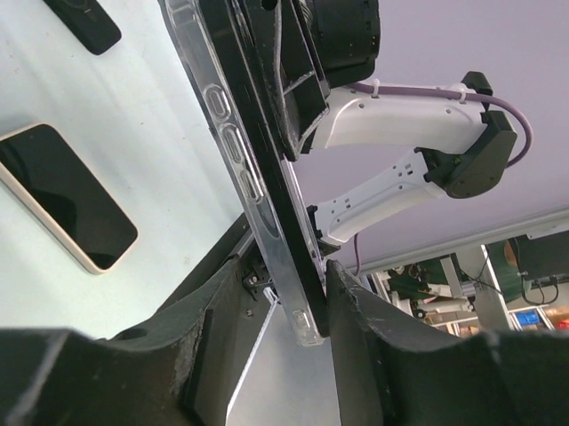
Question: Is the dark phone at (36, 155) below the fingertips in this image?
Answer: no

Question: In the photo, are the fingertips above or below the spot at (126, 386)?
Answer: above

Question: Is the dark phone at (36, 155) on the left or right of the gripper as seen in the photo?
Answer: left

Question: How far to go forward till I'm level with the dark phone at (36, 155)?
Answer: approximately 16.6 centimeters

